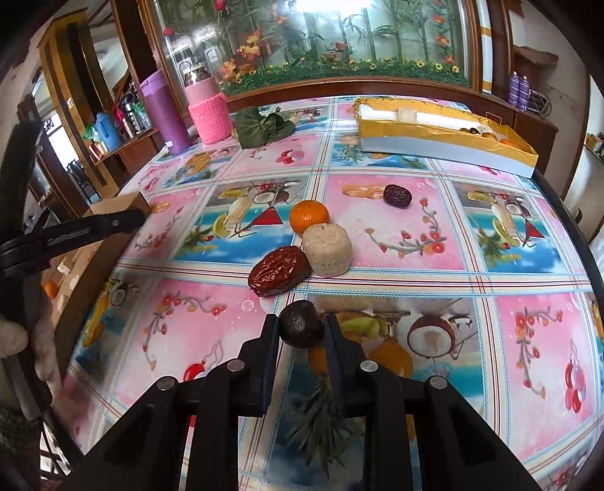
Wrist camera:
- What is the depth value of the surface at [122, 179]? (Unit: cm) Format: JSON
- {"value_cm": 160.9}
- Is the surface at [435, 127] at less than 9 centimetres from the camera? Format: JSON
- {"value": false}
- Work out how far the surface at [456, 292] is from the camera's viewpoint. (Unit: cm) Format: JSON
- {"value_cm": 13.7}
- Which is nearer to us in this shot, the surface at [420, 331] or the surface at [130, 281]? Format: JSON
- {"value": "surface at [420, 331]"}
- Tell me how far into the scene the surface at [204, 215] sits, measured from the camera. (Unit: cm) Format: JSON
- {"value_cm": 25.1}
